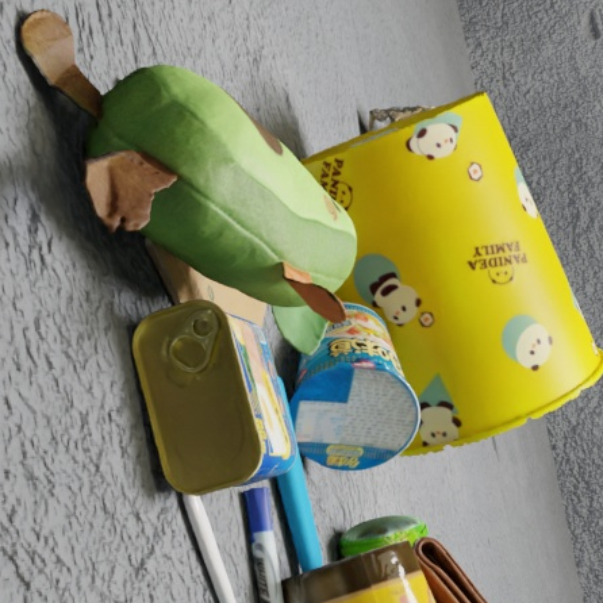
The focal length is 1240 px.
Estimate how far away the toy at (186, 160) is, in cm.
67.9
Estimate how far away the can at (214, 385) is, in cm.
69.4
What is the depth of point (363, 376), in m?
0.899
